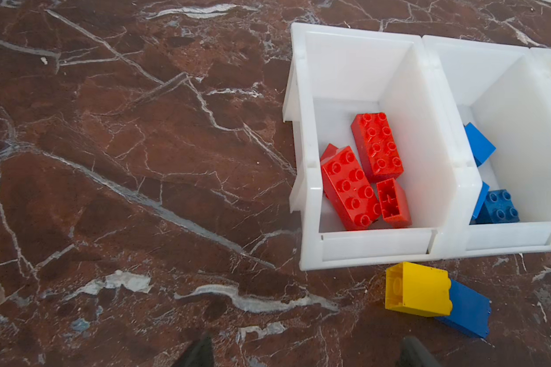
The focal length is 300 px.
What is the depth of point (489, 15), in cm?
44.9
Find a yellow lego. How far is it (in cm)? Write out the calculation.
Location: (417, 285)
Endpoints: (385, 288), (448, 290)
Size in pixels = √((448 − 385)² + (290 − 288)²) = 63 px
Physical size ≈ 4.8 cm
Depth = focal length × physical size / size in pixels = 300 × 4.8 / 63 = 22.9 cm
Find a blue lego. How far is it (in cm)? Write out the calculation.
Location: (472, 307)
Endpoints: (458, 329), (477, 292)
Size in pixels = √((477 − 458)² + (329 − 292)²) = 42 px
Physical size ≈ 3.5 cm
Depth = focal length × physical size / size in pixels = 300 × 3.5 / 42 = 25.0 cm
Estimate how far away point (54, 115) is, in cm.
25.8
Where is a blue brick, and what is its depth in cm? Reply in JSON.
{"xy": [499, 212], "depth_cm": 28.0}
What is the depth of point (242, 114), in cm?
29.6
